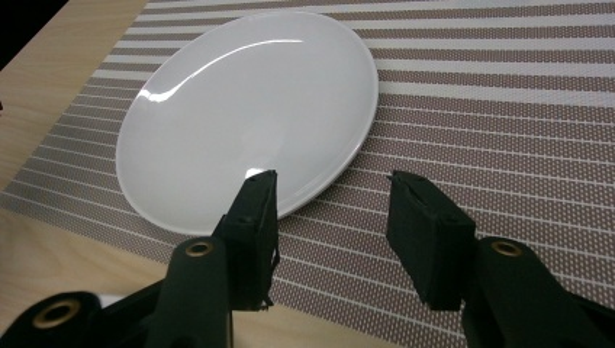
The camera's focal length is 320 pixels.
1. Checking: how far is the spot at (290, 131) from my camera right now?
It's roughly 22.5 cm from the lens.
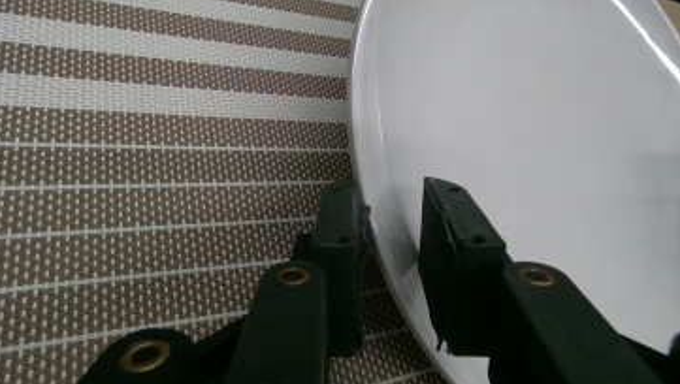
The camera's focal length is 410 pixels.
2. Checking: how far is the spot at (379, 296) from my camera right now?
It's roughly 12.6 cm from the lens.
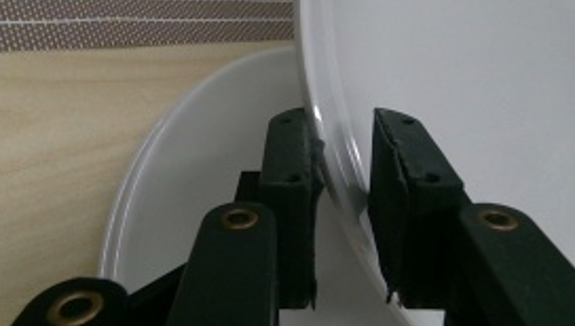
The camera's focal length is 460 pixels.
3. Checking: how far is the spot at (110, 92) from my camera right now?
It's roughly 16.9 cm from the lens.
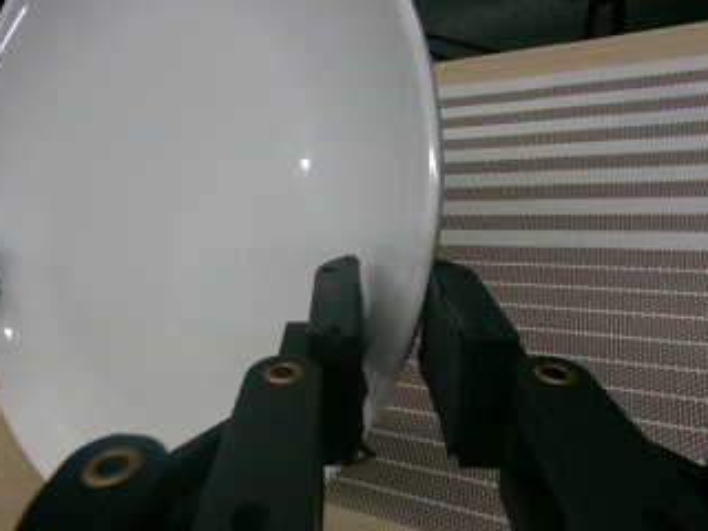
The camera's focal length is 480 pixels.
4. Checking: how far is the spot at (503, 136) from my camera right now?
It's roughly 32.0 cm from the lens.
